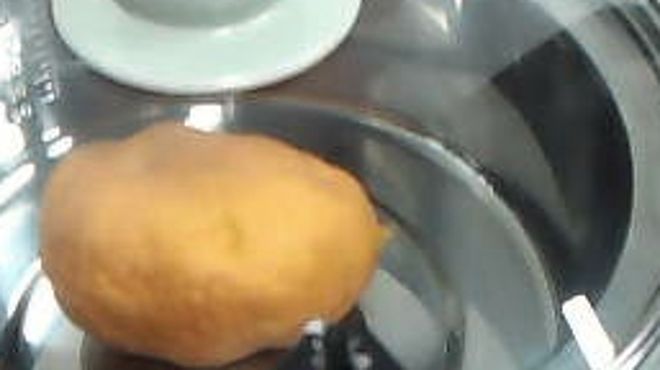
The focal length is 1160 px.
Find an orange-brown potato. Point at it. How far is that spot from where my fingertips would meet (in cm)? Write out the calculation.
Where the fingertips would meet: pixel (337, 363), depth ~ 13.3 cm
Orange-brown potato: pixel (191, 242), depth ~ 24.5 cm
Forward = object depth - fingertip depth = 24.5 - 13.3 = 11.2 cm
Right of the fingertips ~ -3.1 cm
Down from the fingertips ~ -0.3 cm
Distance = sqrt(forward**2 + right**2 + down**2) = sqrt(11.2**2 + (-3.1)**2 + (-0.3)**2) = 11.6 cm
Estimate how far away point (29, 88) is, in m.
0.33
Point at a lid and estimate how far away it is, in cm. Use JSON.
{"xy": [509, 93], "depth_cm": 32.7}
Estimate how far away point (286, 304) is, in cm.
25.0
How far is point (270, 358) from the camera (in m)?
0.28
